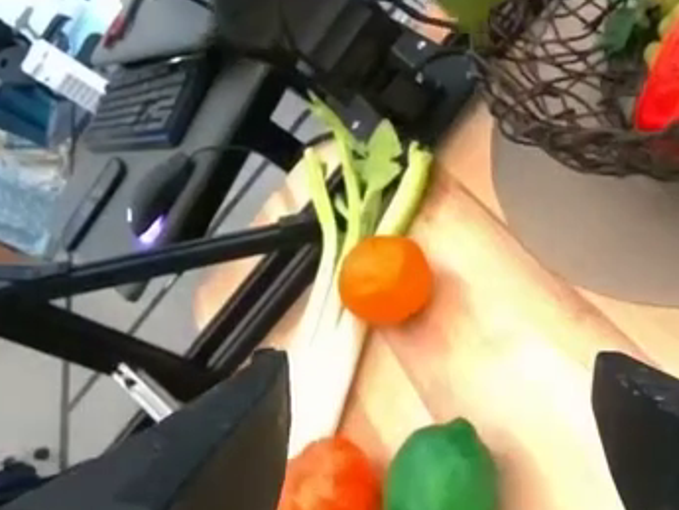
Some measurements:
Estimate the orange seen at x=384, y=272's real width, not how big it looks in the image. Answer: About 3 inches.
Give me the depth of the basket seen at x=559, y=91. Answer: About 20 inches.
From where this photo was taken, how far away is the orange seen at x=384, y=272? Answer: About 19 inches.
